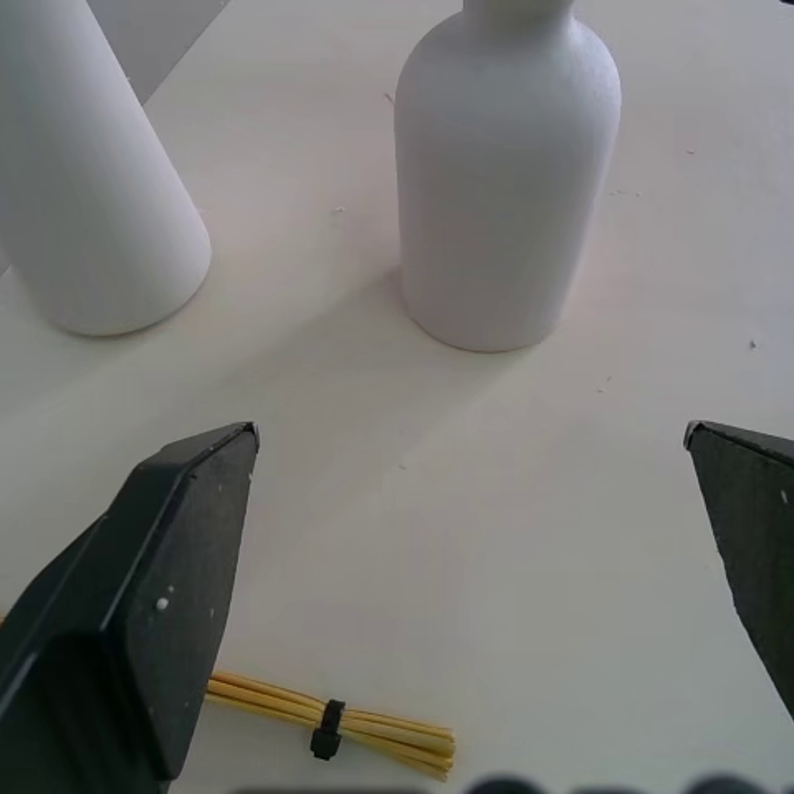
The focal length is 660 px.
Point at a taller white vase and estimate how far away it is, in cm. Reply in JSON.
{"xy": [510, 90], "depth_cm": 18.2}
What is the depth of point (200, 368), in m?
0.271
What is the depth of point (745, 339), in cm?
27.0
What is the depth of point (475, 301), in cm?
24.2
